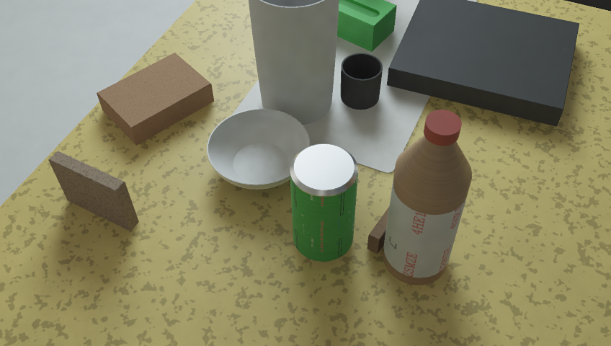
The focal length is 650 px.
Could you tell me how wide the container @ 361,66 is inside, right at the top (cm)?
4.8
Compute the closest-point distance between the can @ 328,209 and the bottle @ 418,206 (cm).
3.4
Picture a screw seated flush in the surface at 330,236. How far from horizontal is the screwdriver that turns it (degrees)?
0
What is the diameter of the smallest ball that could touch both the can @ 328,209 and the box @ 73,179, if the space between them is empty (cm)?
17.6
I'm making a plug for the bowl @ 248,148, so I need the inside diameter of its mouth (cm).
11.8
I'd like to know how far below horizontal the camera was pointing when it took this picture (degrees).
50
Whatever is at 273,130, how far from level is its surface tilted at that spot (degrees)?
40
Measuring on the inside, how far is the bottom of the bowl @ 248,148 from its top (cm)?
3.2
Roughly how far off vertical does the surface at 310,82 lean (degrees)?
2
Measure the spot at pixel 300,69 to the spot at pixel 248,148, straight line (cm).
11.9
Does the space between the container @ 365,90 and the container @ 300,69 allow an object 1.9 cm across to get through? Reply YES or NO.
NO
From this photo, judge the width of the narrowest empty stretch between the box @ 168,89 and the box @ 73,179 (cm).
9.2
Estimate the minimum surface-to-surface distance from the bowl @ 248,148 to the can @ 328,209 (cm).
3.7
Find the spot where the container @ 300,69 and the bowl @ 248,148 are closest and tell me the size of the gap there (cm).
1.1
